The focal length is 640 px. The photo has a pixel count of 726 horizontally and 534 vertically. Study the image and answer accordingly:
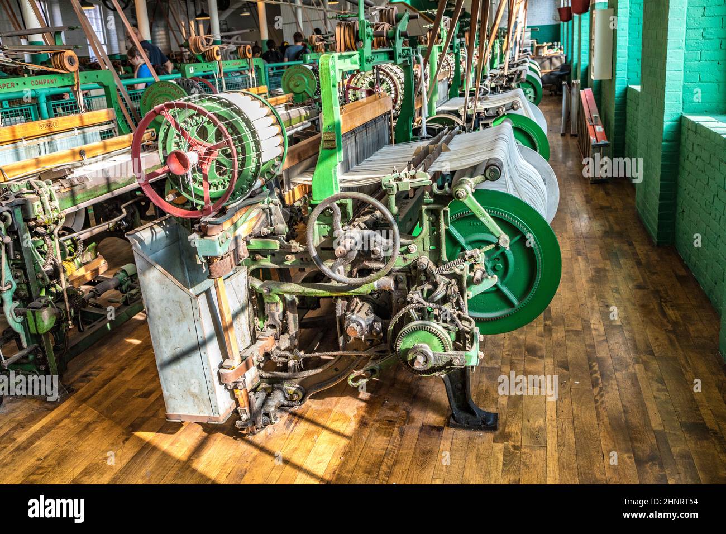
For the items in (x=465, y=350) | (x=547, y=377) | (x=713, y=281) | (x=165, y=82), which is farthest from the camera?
(x=165, y=82)

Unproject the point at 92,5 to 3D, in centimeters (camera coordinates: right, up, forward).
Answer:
(-698, 676, 1658)

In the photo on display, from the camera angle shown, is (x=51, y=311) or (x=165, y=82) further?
(x=165, y=82)

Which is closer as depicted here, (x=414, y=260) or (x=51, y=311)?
(x=414, y=260)

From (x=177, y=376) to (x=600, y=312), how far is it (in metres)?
2.82

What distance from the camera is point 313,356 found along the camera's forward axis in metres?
3.20

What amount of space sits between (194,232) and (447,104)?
4521 mm

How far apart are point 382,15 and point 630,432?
159 inches

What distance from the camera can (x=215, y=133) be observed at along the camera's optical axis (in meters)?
2.96

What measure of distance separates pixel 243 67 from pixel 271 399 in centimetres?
845

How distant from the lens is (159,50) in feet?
36.3

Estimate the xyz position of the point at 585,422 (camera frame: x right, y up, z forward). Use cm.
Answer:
(109, -76, 314)

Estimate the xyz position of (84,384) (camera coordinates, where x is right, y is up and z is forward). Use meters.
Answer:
(-1.71, -0.72, 3.93)

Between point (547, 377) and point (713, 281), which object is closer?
point (547, 377)

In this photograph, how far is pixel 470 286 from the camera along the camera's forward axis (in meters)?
3.12

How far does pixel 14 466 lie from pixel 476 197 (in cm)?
267

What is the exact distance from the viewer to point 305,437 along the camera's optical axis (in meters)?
3.19

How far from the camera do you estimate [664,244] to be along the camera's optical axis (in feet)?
18.2

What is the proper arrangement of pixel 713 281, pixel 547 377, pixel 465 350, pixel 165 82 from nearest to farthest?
1. pixel 465 350
2. pixel 547 377
3. pixel 713 281
4. pixel 165 82

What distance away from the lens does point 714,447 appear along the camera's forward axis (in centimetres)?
285

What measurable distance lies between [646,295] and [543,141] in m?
2.16

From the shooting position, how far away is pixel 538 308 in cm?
351

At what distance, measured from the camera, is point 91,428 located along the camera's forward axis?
11.2 feet
